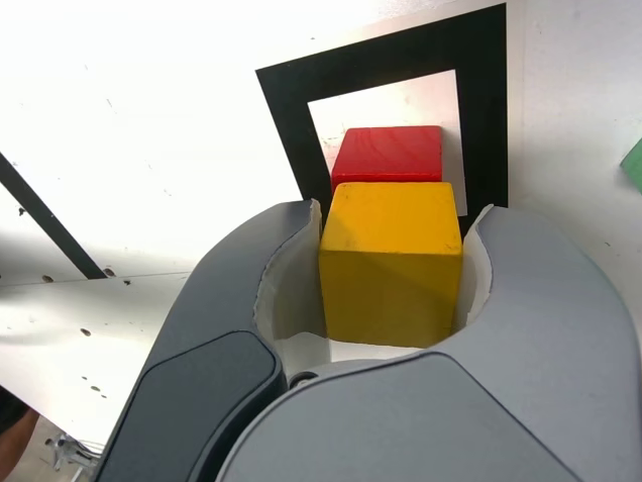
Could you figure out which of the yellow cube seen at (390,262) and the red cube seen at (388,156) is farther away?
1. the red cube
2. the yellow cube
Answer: 1. the red cube
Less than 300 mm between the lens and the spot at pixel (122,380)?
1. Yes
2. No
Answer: 2. No
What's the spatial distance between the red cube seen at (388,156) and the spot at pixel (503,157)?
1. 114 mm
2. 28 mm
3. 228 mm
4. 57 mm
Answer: 4. 57 mm
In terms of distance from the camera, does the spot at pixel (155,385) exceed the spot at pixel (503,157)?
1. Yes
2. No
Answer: 2. No
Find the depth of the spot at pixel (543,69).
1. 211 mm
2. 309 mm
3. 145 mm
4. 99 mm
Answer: 3. 145 mm
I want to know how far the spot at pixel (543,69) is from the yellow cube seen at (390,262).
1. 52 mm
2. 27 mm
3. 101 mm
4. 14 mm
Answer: 3. 101 mm
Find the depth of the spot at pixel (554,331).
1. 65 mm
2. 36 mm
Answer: 1. 65 mm
